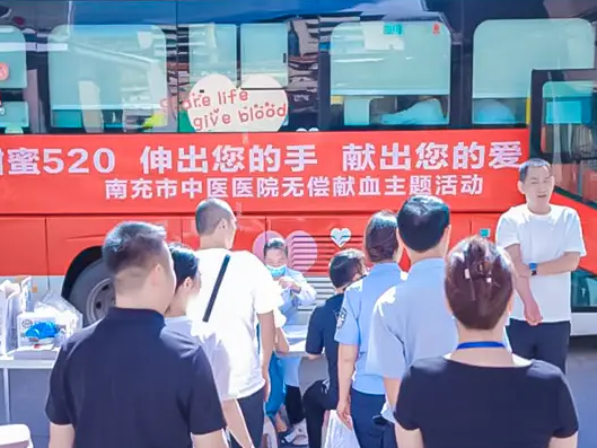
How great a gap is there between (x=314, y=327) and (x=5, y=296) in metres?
1.95

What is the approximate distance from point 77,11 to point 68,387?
4.80m

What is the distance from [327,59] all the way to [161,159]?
1666 millimetres

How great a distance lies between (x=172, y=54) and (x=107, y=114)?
2.49 ft

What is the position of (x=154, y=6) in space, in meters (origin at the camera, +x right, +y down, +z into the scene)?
(-1.24, -1.87, 6.21)

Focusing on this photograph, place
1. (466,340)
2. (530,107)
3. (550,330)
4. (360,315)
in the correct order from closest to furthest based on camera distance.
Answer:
(466,340), (360,315), (550,330), (530,107)

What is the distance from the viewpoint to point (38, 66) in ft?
20.7

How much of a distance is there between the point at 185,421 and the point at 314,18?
4.65 m

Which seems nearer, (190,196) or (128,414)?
(128,414)

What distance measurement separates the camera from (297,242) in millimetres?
6334

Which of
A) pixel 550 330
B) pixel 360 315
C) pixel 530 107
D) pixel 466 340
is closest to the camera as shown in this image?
pixel 466 340

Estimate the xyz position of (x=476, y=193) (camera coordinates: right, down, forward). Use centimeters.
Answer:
(154, -26, 621)

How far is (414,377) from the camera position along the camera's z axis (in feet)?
6.72

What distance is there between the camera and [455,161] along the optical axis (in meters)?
6.18

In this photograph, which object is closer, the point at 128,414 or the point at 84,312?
the point at 128,414

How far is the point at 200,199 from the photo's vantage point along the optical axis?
20.6ft

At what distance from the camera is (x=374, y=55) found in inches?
243

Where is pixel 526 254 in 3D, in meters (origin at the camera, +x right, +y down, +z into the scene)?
(1.34, 0.18, 4.23)

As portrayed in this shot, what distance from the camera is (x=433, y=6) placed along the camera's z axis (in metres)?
6.14

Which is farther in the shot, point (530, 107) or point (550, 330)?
point (530, 107)

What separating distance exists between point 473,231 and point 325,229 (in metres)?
1.29

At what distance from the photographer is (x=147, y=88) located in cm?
625

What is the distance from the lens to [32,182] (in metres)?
6.32
